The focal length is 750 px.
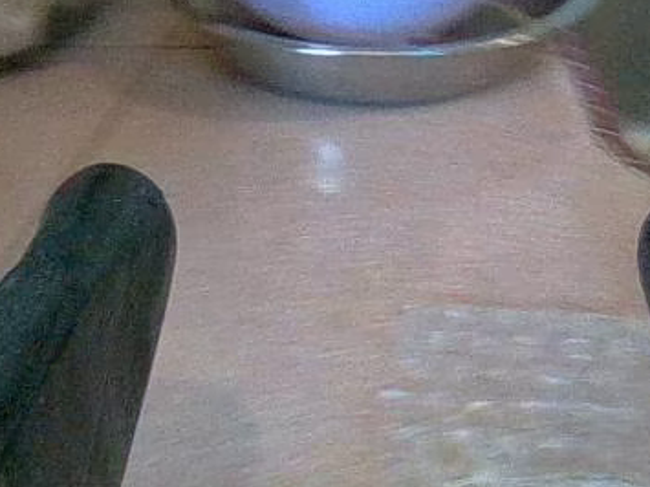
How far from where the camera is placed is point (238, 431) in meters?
0.167

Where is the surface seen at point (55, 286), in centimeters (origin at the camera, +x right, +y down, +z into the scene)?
(-2.6, 0.4, 7.4)

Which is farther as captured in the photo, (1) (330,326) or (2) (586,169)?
(2) (586,169)

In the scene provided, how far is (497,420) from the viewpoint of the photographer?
0.163 metres

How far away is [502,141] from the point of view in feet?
0.856

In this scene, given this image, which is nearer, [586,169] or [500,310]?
[500,310]

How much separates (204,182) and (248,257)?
1.81 inches

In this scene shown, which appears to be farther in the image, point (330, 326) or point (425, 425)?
point (330, 326)

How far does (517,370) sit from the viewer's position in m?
0.173

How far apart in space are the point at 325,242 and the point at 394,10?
108mm

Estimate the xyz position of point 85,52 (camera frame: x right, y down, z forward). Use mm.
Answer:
(-110, -88, 337)

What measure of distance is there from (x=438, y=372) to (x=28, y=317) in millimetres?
121

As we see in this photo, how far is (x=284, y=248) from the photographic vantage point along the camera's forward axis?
0.219 meters

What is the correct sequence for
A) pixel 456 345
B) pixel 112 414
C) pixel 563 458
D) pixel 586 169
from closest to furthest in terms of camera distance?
pixel 112 414 → pixel 563 458 → pixel 456 345 → pixel 586 169

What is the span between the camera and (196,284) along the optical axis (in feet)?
0.683

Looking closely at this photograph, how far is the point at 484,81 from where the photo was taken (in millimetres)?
288

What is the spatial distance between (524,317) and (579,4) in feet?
0.535

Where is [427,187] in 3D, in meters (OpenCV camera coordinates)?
(0.034, -0.018, 0.240)

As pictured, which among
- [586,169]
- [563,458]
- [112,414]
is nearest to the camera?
[112,414]

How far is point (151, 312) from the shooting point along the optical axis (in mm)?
93

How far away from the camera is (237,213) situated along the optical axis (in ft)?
0.770

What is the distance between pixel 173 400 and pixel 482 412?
0.072 meters
